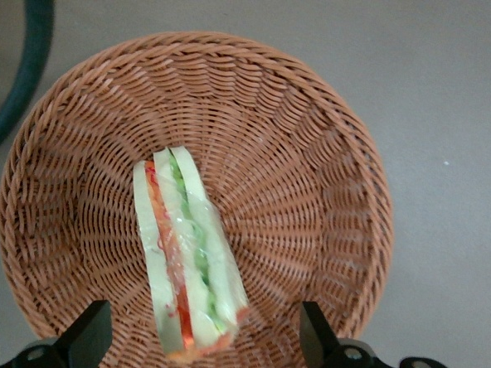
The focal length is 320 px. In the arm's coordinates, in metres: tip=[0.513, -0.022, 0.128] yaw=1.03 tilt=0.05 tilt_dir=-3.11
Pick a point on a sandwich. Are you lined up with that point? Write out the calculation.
Sandwich: at (187, 253)
Spot straight below the gripper: (211, 292)
Gap right in the picture ≈ -0.016 m
Gap up in the picture ≈ 0.017 m
Picture right, in the arm's axes = (cos(yaw), sin(yaw)) = (cos(1.03), sin(1.03)) = (0.515, 0.857)
Picture up, in the arm's axes = (-sin(yaw), cos(yaw)) = (-0.857, 0.515)
Move = gap right * picture right + gap up * picture up = -0.016 * (0.515, 0.857) + 0.017 * (-0.857, 0.515) = (-0.023, -0.005) m
Goal = tip + move = (0.513, -0.022) + (-0.023, -0.005) = (0.490, -0.027) m
Distance to move = sqrt((-0.023)^2 + (-0.005)^2) = 0.024 m
Lined up (within 0.02 m)? 0.024 >= 0.02, so no
